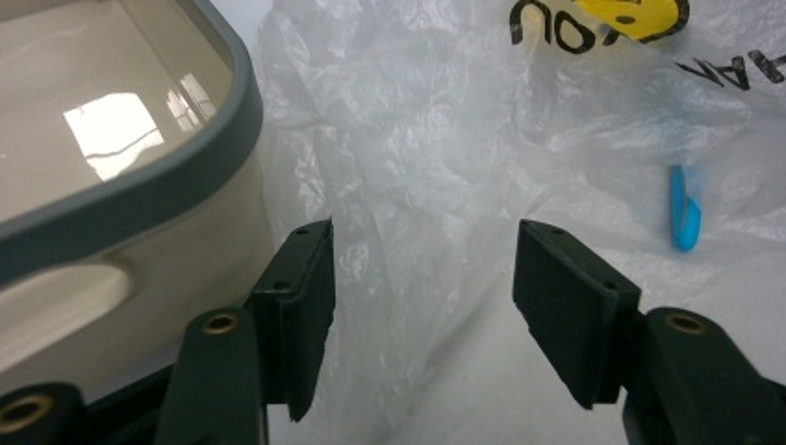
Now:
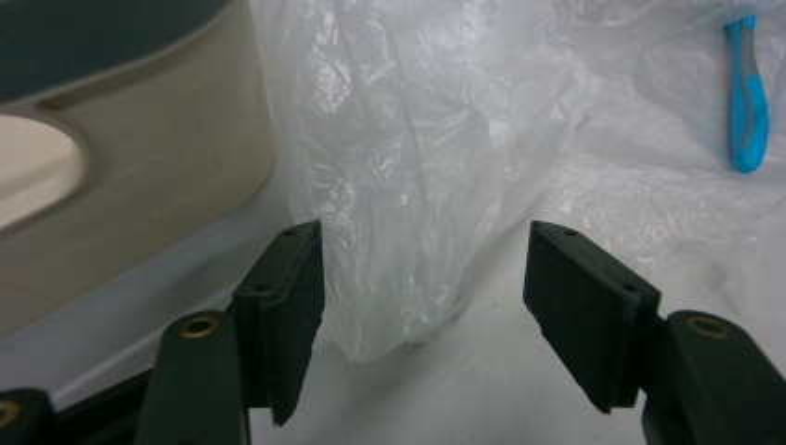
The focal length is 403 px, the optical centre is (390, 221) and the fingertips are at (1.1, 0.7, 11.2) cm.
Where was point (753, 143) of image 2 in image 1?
[688, 223]
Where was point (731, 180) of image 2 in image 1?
[668, 261]
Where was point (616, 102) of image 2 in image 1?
[570, 191]
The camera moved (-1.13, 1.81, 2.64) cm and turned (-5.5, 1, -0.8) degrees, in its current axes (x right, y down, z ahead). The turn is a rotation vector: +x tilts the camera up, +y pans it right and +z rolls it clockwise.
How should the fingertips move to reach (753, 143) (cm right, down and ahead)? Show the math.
Match in image 1: (688, 223)
Lens distortion: small
With the camera's turn undone = (688, 223) rotated by (5.5, -1, 0.8) degrees = (679, 189)
Shift in x = 679 − 753 = -74 px
Pixels from centre = 679 − 390 = 289 px
Depth = (focal length × move right − pixels from centre × move ahead) / shift = (403 × (-1.13) − 289 × 2.64) / (-74) = (-455.39 − 762.96) / (-74) = -1218.35 / (-74) = 16.5 cm
Right of the camera = (x − centre x) × depth / focal length = (753 − 390) × 16.5 / 403 = 14.9 cm
Down from the camera = (y − centre y) × depth / focal length = (143 − 221) × 16.5 / 403 = -3.2 cm
From the fingertips = (right, down, depth) − fingertips = (14.9, -3.2, 16.5) − (1.1, 0.7, 11.2) = (13.8, -3.9, 5.3) cm
Between the fingers? no
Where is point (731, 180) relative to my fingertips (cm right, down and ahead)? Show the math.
Match in image 1: (668, 261)
Lens distortion: small
With the camera's turn undone = (668, 261) rotated by (5.5, -1, 0.8) degrees = (656, 226)
Shift in x = 656 − 731 = -75 px
Pixels from centre = 656 − 390 = 266 px
Depth = (focal length × move right − pixels from centre × move ahead) / shift = (403 × (-1.13) − 266 × 2.64) / (-75) = (-455.39 − 702.24) / (-75) = -1157.63 / (-75) = 15.4 cm
Right of the camera ≈ 13.2 cm
Down from the camera ≈ -1.6 cm
From the fingertips = (right, down, depth) − fingertips = (13.2, -1.6, 15.4) − (1.1, 0.7, 11.2) = (12.1, -2.3, 4.2) cm
Between the fingers? no
